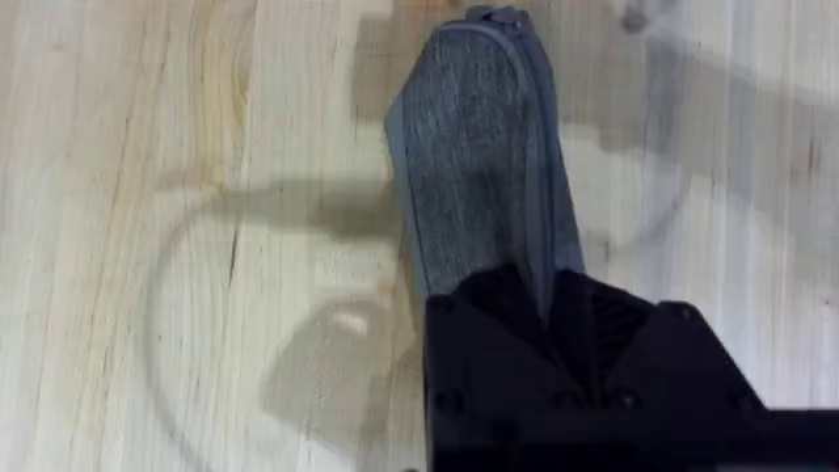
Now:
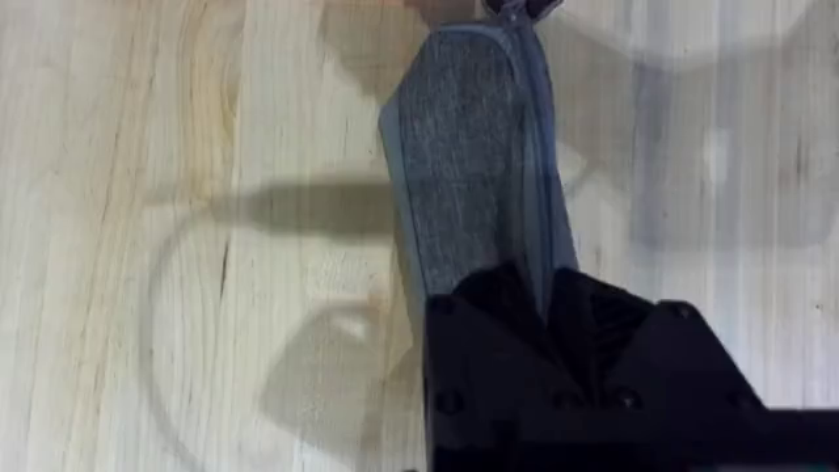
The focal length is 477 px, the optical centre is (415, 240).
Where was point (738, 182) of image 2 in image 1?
[750, 177]
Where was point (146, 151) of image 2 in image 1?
[156, 136]
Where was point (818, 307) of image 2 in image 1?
[828, 304]
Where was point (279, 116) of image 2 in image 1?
[290, 102]
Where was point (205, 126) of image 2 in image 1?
[215, 112]
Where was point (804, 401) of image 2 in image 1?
[811, 400]
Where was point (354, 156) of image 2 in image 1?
[364, 144]
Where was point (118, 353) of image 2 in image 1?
[127, 336]
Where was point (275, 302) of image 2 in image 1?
[284, 288]
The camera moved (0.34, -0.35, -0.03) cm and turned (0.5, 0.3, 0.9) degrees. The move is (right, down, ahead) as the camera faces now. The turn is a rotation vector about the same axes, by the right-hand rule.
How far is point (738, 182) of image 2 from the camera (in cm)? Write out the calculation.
In image 1: (750, 177)
Lens distortion: small
Without the rotation = (750, 177) rotated by (-0.5, -0.3, -0.9) degrees = (745, 176)
Parallax in x = 745 - 738 = 7 px, too small to triangulate
Depth by eye: about 28.6 cm
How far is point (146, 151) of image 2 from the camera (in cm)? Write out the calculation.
In image 1: (156, 136)
Lens distortion: small
Without the rotation = (156, 136) rotated by (-0.5, -0.3, -0.9) degrees = (152, 144)
Parallax in y = 144 - 151 = -7 px, too small to triangulate
Depth by eye: about 26.0 cm
